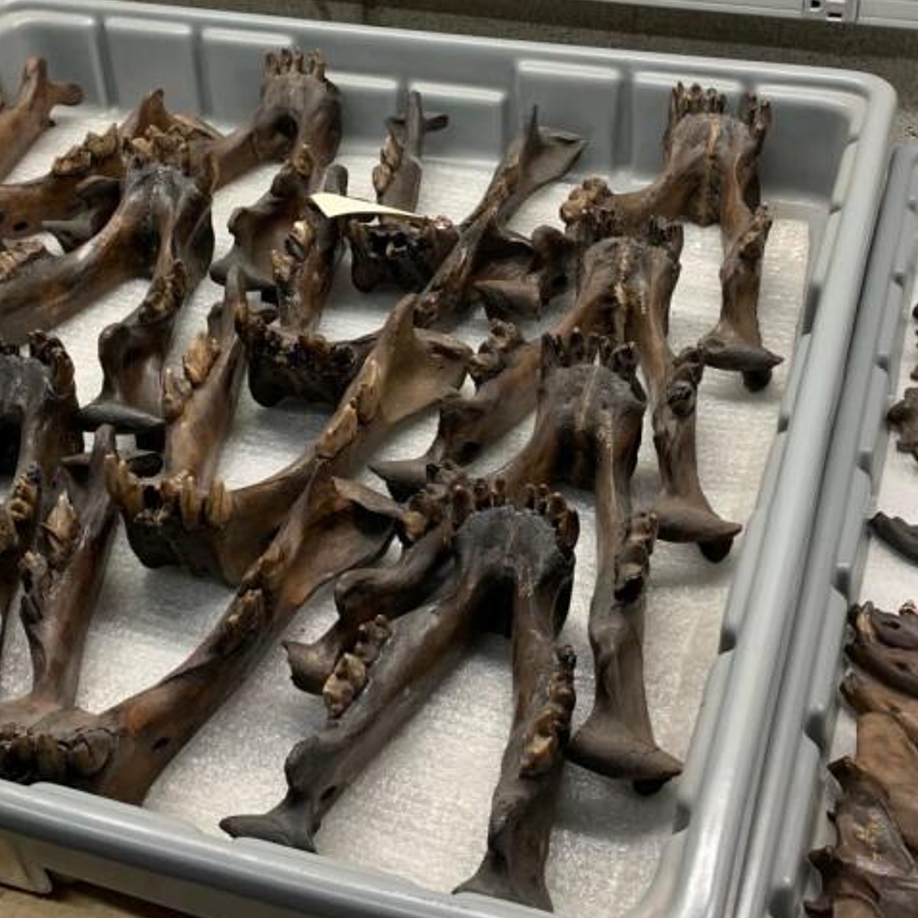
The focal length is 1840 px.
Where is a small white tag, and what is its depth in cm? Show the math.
Position in the image: (356, 206)
Edges: (310, 200), (423, 216)
Size in the image = √((423 − 310)² + (216 − 200)²) = 114 px
Actual size ≈ 6.2 cm
Distance = focal length × actual size / size in the image = 1840 × 6.2 / 114 = 100.1 cm
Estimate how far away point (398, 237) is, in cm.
97.6
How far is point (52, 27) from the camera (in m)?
1.179
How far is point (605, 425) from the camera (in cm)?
86.2
